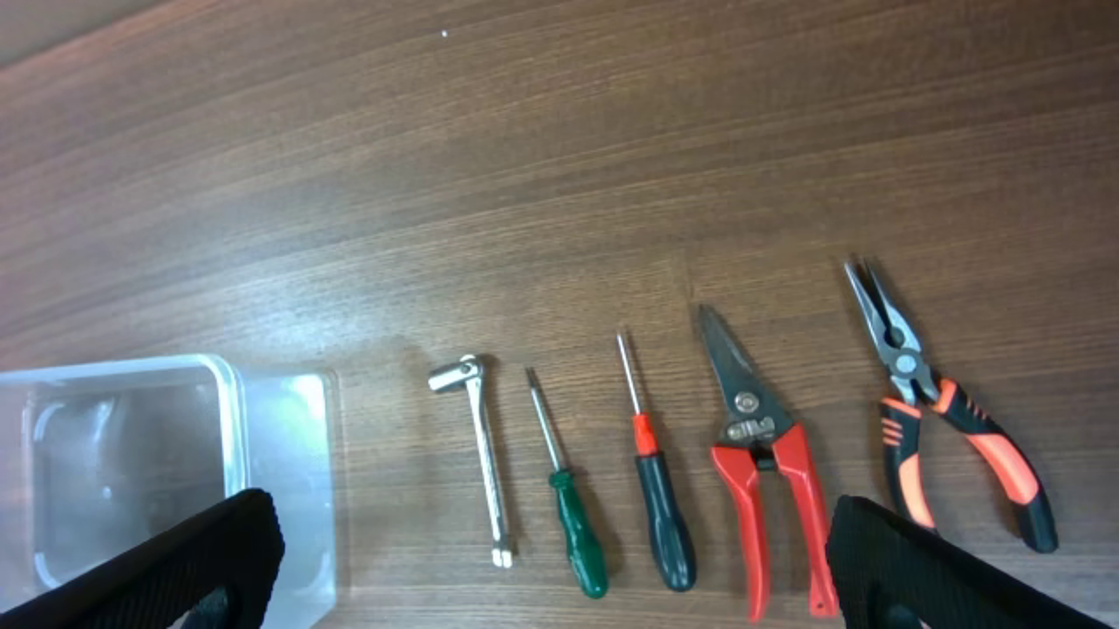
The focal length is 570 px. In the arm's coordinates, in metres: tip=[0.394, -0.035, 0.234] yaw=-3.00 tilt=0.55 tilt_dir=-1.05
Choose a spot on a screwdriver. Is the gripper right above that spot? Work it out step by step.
Screwdriver: pixel (674, 552)
Going straight down, the gripper lands at: (649, 405)
Error right in the image ≈ 0.014 m
Error up in the image ≈ -0.078 m
Image right, in the arm's axes = (cos(yaw), sin(yaw)) = (cos(-3.00), sin(-3.00)) = (-0.990, -0.141)
Image up, in the arm's axes = (-sin(yaw), cos(yaw)) = (0.141, -0.990)
Move = error right * image right + error up * image up = 0.014 * (-0.990, -0.141) + (-0.078) * (0.141, -0.990) = (-0.025, 0.075) m
Goal = tip + move = (0.394, -0.035) + (-0.025, 0.075) = (0.369, 0.040) m
Distance to move = sqrt((-0.025)^2 + 0.075^2) = 0.079 m
Lined up (within 0.02 m)? 0.079 >= 0.02, so no
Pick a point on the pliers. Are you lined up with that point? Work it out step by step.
Pliers: pixel (763, 444)
Going straight down, the gripper lands at: (649, 405)
Error right in the image ≈ 0.062 m
Error up in the image ≈ -0.019 m
Image right, in the arm's axes = (cos(yaw), sin(yaw)) = (cos(-3.00), sin(-3.00)) = (-0.990, -0.141)
Image up, in the arm's axes = (-sin(yaw), cos(yaw)) = (0.141, -0.990)
Move = error right * image right + error up * image up = 0.062 * (-0.990, -0.141) + (-0.019) * (0.141, -0.990) = (-0.064, 0.010) m
Goal = tip + move = (0.394, -0.035) + (-0.064, 0.010) = (0.330, -0.025) m
Distance to move = sqrt((-0.064)^2 + 0.010^2) = 0.065 m
Lined up (within 0.02 m)? 0.065 >= 0.02, so no
